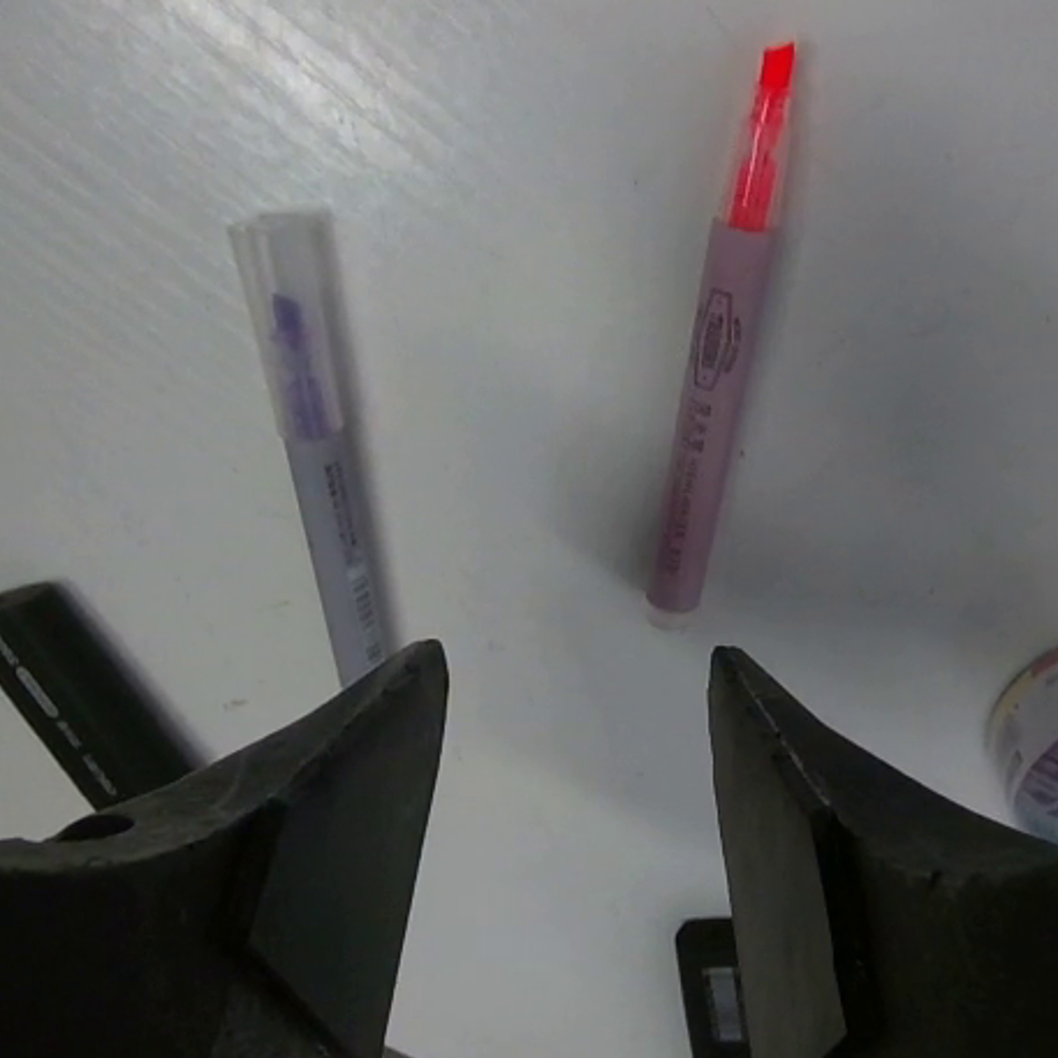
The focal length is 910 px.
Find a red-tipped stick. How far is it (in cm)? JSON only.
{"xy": [723, 371], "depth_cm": 16.2}
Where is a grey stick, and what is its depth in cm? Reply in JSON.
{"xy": [313, 438], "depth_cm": 17.5}
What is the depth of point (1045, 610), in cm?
18.7
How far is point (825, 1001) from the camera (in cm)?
6.7
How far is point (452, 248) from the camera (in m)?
0.155
